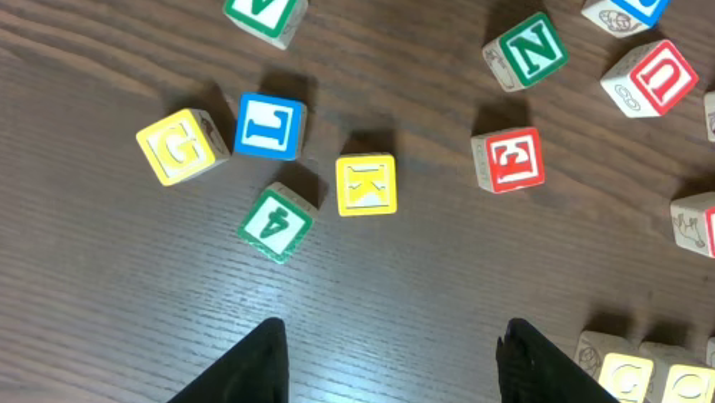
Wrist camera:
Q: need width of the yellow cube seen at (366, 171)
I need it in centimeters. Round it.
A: 3 cm
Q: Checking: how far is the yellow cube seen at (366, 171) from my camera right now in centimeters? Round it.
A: 24 cm
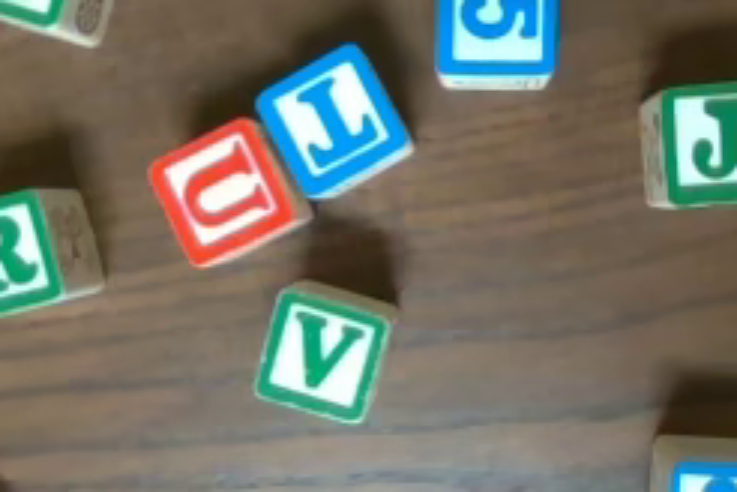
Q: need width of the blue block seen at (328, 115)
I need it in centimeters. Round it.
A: 3 cm
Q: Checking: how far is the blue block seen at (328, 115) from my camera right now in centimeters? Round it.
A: 25 cm
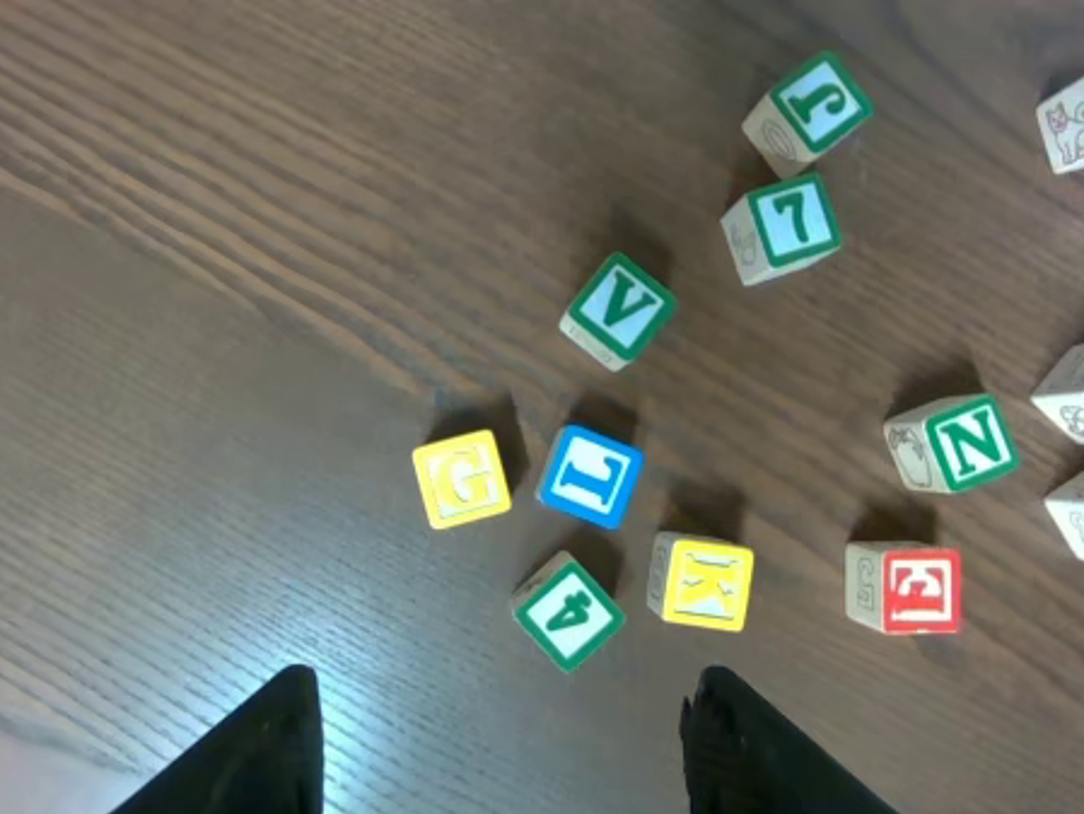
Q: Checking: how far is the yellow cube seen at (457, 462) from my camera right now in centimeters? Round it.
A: 28 cm
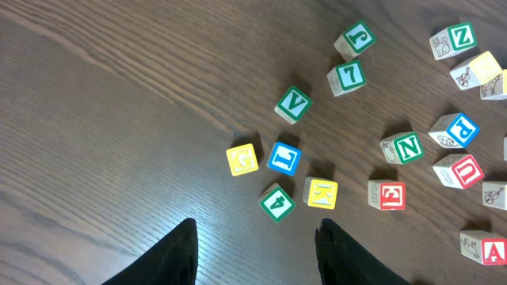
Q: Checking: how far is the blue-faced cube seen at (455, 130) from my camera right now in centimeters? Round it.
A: 29 cm
